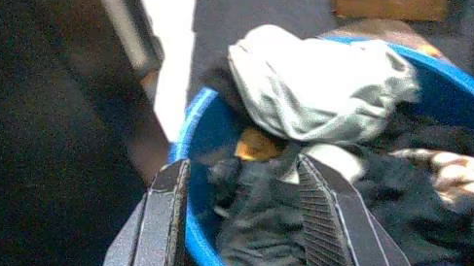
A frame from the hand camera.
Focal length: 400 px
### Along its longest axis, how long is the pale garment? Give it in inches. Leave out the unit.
7.7

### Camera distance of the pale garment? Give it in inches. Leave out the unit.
14.9

